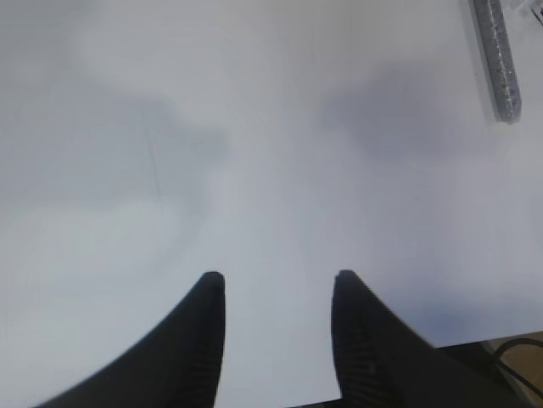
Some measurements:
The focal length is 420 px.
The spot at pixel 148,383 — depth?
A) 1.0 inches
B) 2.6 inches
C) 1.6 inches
B
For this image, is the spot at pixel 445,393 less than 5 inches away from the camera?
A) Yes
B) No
A
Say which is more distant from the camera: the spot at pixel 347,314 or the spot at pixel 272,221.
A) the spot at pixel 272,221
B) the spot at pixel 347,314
A
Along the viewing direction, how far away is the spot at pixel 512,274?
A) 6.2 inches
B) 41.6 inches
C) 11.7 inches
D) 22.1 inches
C
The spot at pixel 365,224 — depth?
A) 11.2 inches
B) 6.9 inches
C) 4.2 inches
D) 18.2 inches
A
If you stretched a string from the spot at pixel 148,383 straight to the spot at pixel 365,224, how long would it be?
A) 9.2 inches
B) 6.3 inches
A
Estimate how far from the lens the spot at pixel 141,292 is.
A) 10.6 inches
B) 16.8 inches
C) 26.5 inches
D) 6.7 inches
A
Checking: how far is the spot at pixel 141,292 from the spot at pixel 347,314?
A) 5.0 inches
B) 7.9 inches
B
